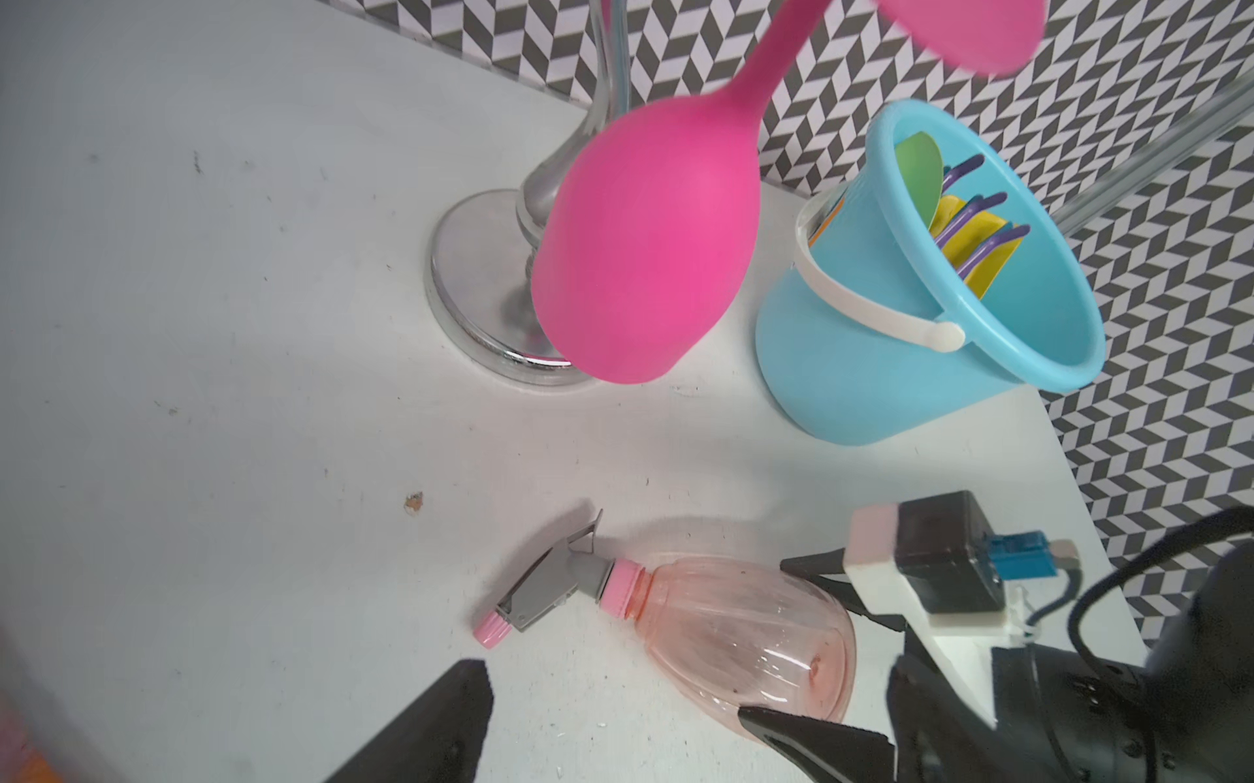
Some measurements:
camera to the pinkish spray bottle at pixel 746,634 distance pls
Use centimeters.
Approx. 24.1 cm.
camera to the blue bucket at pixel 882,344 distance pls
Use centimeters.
Approx. 28.8 cm.
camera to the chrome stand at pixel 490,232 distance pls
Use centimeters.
Approx. 31.7 cm.
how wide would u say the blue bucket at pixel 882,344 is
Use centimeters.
Approx. 23.3 cm.
